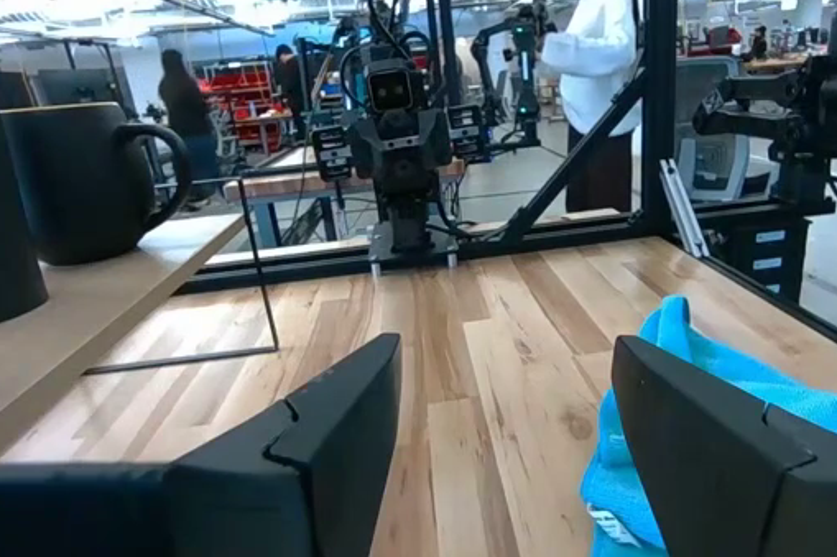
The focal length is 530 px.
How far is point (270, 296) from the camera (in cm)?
70.2
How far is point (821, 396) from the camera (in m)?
0.334
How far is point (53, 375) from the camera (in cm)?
23.5
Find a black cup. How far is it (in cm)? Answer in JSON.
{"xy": [83, 173], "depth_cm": 36.7}
